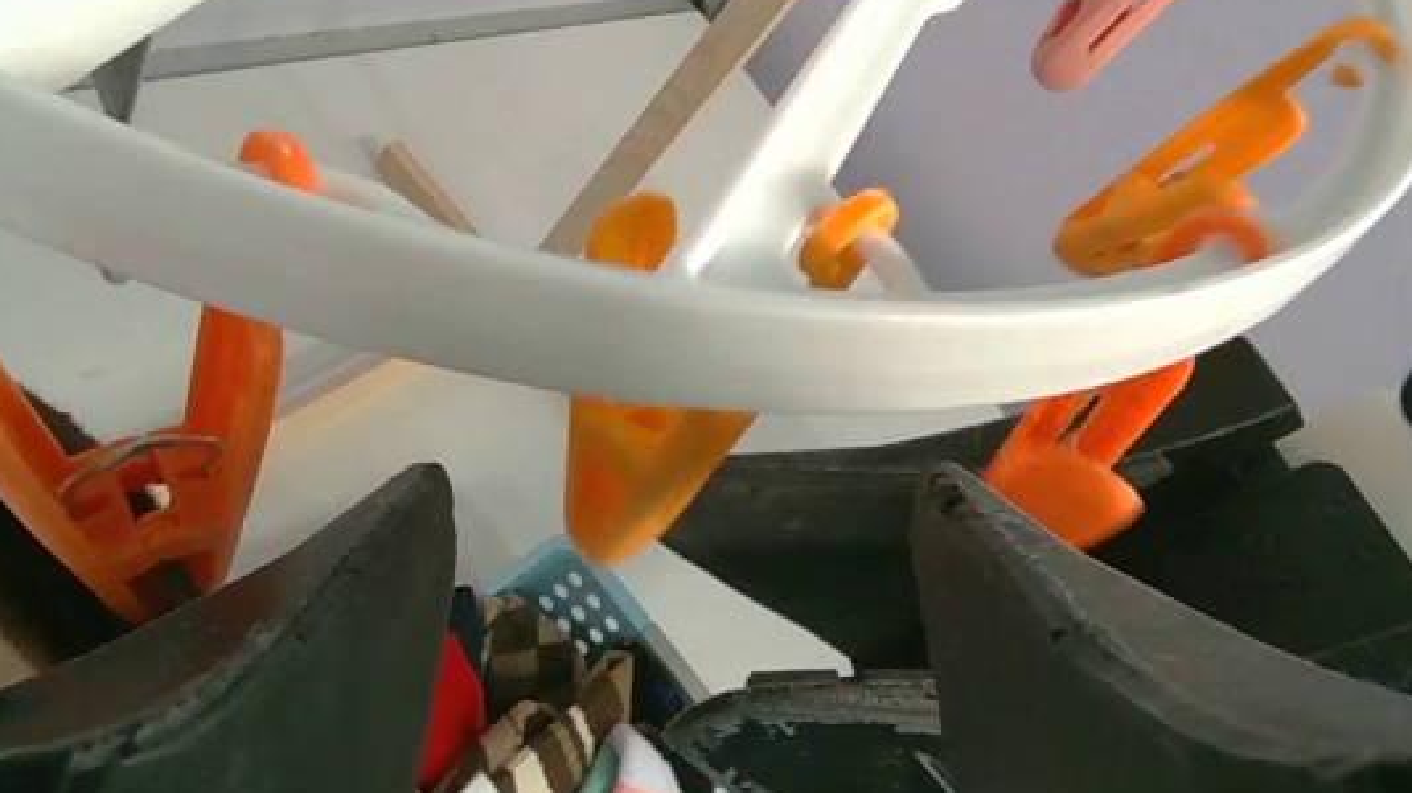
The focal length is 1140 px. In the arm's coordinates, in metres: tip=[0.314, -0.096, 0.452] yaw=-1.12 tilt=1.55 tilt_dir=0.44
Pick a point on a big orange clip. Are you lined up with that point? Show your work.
Big orange clip: at (1040, 477)
Where the gripper would land if lowered vertically: (681, 482)
Gap right in the image ≈ 0.061 m
Gap up in the image ≈ 0.015 m
Image right, in the arm's axes = (cos(yaw), sin(yaw)) = (cos(-1.12), sin(-1.12)) = (0.436, -0.900)
Image up, in the arm's axes = (-sin(yaw), cos(yaw)) = (0.900, 0.436)
Move = gap right * image right + gap up * image up = 0.061 * (0.436, -0.900) + 0.015 * (0.900, 0.436) = (0.040, -0.048) m
Goal = tip + move = (0.314, -0.096) + (0.040, -0.048) = (0.354, -0.144) m
Distance to move = sqrt(0.040^2 + (-0.048)^2) = 0.062 m
Lined up (within 0.02 m)? 0.062 >= 0.02, so no
